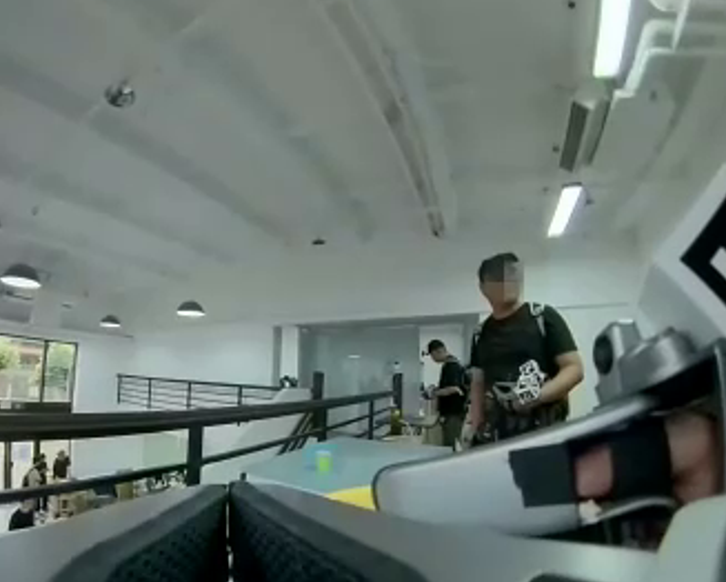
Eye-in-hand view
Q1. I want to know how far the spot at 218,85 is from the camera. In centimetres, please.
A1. 254.5 centimetres.

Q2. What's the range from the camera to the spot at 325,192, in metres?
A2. 4.589 metres.

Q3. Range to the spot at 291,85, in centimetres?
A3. 277.7 centimetres.

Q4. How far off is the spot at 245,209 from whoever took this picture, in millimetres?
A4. 4812 millimetres.

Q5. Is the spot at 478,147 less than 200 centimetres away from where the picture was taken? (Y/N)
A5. N.

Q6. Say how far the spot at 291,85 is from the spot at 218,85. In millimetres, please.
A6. 648 millimetres.

